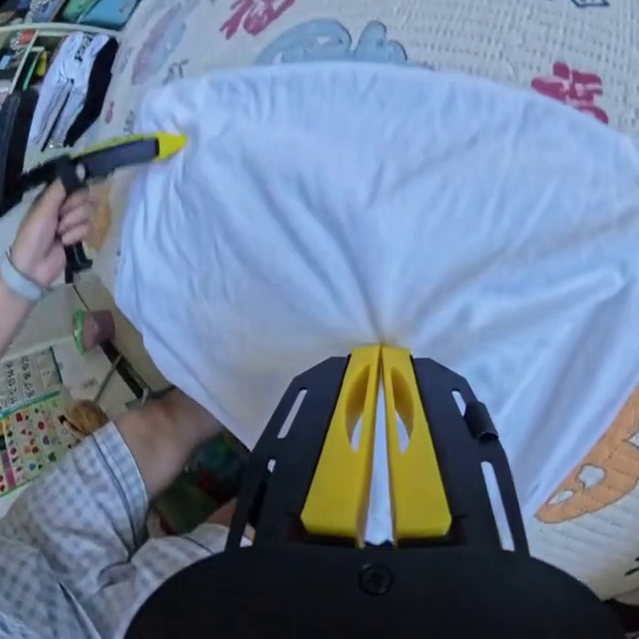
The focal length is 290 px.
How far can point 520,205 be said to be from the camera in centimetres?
11.2

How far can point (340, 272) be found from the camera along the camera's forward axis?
0.560 ft

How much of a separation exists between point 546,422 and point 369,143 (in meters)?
0.183

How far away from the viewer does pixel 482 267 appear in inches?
4.98

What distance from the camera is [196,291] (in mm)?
252

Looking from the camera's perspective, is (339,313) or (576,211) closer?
(576,211)

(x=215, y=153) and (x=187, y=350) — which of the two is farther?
(x=187, y=350)

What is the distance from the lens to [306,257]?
0.181m

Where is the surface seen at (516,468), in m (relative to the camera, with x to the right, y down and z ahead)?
(0.112, 0.085, 0.127)

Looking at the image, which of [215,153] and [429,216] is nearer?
[429,216]

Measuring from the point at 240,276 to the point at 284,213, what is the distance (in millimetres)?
60

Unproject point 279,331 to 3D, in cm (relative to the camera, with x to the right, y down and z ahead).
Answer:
(-2.8, 0.8, 20.6)

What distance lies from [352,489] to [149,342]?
1.030 feet

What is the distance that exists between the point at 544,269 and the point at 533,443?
0.096 meters

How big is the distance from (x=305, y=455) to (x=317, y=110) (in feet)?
0.623

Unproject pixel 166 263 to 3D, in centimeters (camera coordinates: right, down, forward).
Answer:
(-15.4, -5.8, 27.5)

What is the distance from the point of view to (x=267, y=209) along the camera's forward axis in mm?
192

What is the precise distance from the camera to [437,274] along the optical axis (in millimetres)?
141

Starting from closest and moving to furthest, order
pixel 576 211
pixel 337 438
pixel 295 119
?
pixel 337 438, pixel 576 211, pixel 295 119

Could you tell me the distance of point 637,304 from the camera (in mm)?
81

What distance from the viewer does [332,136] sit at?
15.9 cm

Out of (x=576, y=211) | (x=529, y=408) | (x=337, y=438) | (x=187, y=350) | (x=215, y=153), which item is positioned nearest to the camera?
(x=337, y=438)
